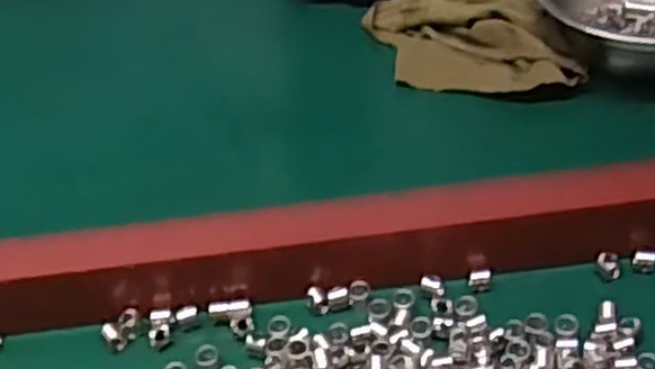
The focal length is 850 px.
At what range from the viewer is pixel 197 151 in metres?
0.58

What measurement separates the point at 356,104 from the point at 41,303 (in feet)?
0.85

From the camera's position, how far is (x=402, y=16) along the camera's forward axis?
527 mm

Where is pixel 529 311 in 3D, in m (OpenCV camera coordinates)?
(0.085, 0.053, 0.354)

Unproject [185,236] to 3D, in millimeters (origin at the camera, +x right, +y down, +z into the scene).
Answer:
(-64, 24, 387)

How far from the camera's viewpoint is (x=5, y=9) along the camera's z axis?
0.64m

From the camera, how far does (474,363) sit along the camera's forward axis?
0.33 m

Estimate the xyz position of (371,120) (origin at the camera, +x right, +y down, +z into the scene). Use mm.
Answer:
(30, -42, 570)

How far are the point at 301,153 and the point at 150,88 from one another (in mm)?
116

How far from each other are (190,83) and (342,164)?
123mm

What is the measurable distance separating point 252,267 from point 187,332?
42mm

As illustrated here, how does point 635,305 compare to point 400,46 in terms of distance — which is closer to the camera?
point 635,305

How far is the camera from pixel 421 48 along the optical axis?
19.89 inches

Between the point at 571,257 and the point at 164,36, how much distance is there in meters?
0.35

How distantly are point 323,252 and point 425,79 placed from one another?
0.473ft

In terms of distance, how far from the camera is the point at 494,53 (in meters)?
0.48

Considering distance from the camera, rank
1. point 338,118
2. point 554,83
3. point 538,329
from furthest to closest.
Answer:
1. point 338,118
2. point 554,83
3. point 538,329

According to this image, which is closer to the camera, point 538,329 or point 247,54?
point 538,329

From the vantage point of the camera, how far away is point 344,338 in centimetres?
35.7

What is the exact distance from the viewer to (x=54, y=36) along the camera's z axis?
625 mm

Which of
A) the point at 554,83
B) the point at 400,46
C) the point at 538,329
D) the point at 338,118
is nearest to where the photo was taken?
the point at 538,329

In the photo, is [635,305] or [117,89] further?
[117,89]

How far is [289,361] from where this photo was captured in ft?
1.14
